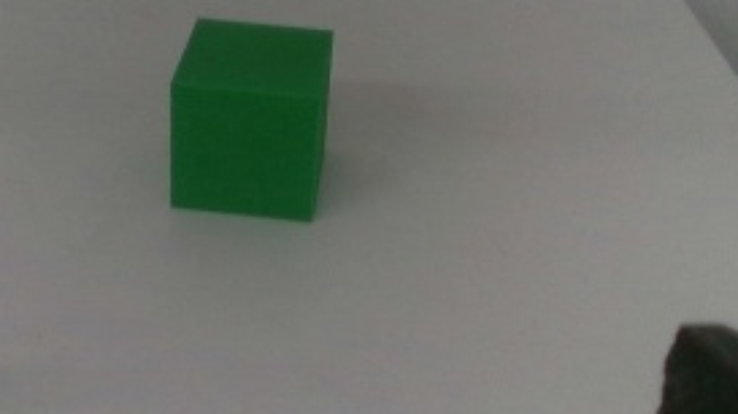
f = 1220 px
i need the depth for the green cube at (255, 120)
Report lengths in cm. 41.2 centimetres.
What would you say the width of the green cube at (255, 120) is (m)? 0.052 metres.
